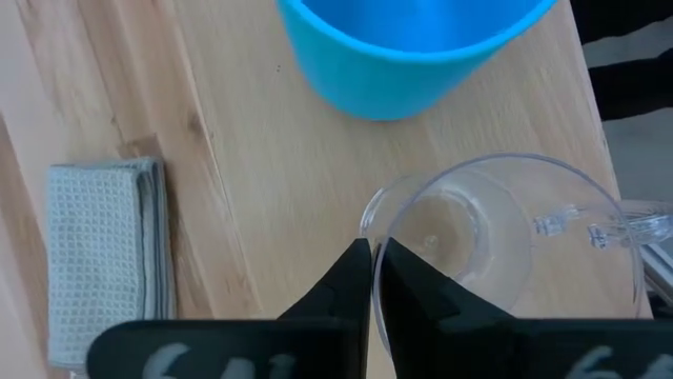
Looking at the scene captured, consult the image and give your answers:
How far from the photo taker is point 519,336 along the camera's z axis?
0.04 m

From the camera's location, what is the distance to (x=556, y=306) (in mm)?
178

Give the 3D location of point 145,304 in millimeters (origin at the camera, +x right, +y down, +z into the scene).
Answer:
(-173, 99, 300)

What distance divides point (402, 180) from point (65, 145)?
0.33m

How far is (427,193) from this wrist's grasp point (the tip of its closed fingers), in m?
0.07

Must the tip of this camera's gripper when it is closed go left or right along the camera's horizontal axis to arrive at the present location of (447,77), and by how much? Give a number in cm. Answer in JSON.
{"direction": "right", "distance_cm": 1.9}

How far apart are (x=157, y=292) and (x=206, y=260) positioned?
0.161 ft

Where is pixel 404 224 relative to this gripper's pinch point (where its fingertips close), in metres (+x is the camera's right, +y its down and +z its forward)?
(0.022, -0.003, 0.063)

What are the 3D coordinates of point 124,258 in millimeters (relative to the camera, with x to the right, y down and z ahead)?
(-189, 57, 297)

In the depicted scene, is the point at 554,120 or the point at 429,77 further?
the point at 554,120

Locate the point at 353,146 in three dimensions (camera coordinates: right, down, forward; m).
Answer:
(0.007, -0.023, 0.174)

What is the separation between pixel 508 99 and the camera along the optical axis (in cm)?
17.5

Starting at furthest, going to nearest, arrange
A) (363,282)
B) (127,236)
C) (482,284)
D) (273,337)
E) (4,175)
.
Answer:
(4,175)
(127,236)
(482,284)
(363,282)
(273,337)

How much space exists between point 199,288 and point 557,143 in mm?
309

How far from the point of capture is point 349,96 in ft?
0.42

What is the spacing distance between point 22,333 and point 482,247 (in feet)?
1.35

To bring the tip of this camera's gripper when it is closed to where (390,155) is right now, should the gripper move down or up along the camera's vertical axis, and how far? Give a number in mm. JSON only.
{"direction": "up", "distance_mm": 38}

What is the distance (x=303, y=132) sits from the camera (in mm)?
174

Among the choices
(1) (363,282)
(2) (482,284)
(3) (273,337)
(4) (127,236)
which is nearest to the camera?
(3) (273,337)

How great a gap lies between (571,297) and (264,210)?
168 mm

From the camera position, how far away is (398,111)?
138 millimetres

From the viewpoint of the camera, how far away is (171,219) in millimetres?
320

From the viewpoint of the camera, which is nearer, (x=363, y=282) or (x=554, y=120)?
(x=363, y=282)

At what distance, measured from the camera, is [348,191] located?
6.85 inches

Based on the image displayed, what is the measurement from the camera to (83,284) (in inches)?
11.63

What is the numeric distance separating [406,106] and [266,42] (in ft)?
0.29

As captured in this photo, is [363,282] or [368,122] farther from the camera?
[368,122]
